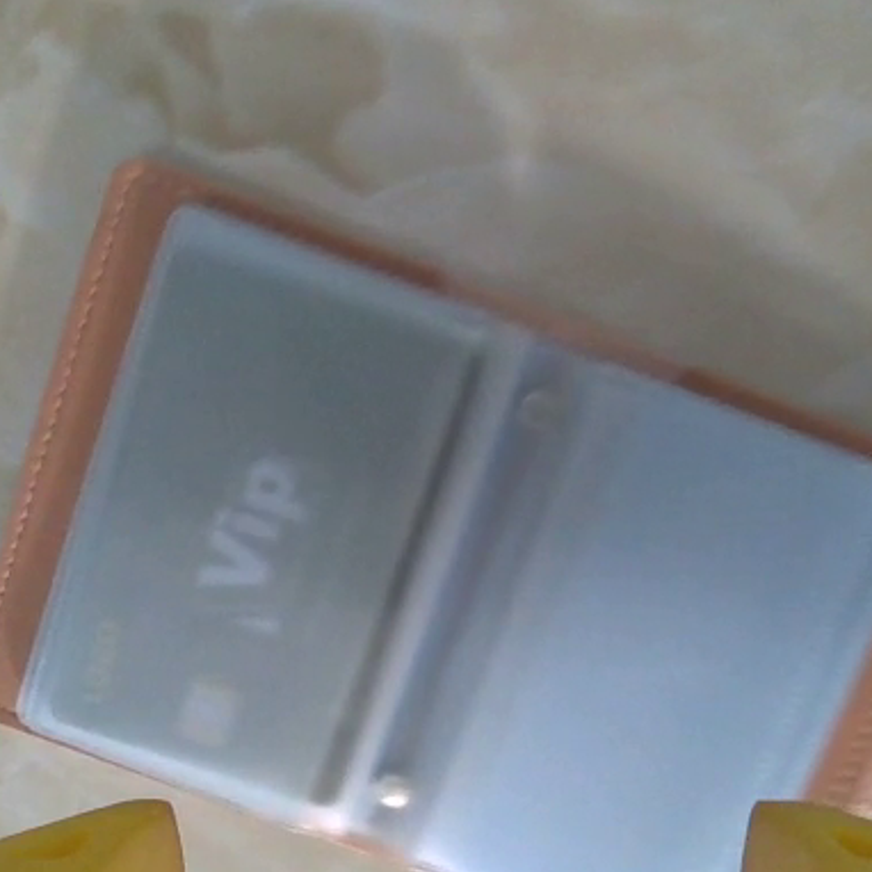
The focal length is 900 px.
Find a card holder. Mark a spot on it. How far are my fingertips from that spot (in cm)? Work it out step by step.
Where the fingertips would meet: at (465, 846), depth ≈ 9.3 cm
Card holder: at (482, 569), depth ≈ 15.3 cm
Forward = object depth - fingertip depth = 15.3 - 9.3 = 6.0 cm
Right of the fingertips ≈ 0.3 cm
Down from the fingertips ≈ -2.5 cm
Straight-line distance = sqrt(forward^2 + right^2 + down^2) = sqrt(6.0^2 + 0.3^2 + (-2.5)^2) = 6.5 cm
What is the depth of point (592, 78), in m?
0.150
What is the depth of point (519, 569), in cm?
15.2
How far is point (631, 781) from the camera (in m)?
0.157
